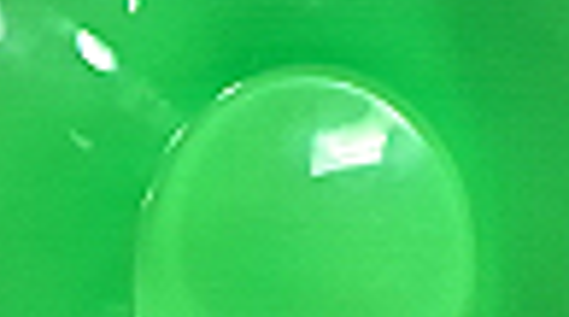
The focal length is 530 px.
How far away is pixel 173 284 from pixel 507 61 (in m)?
0.150

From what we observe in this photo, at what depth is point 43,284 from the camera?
19.8 cm

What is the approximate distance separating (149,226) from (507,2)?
0.158m

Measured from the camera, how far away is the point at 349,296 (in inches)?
6.78

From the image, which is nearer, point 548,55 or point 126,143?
point 548,55

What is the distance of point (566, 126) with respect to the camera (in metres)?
0.091

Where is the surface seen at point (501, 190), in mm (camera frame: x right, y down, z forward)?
(51, 8, 119)

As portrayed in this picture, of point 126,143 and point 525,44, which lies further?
point 126,143

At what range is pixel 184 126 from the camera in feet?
0.682

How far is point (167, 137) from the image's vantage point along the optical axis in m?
0.208

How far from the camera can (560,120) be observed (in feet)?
0.303

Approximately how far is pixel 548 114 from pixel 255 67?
0.387ft

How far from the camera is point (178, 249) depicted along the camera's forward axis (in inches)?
8.09

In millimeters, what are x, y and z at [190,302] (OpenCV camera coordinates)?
(-34, 54, 202)

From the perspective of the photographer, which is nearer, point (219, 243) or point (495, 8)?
point (495, 8)

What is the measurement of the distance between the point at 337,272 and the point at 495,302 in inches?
2.53

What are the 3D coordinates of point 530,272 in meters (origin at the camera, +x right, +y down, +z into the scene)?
(0.053, 0.025, 0.107)

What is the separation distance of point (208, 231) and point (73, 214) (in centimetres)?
4.8

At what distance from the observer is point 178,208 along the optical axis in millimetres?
207

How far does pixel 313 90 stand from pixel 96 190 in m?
0.087

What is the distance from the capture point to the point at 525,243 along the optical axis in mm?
110
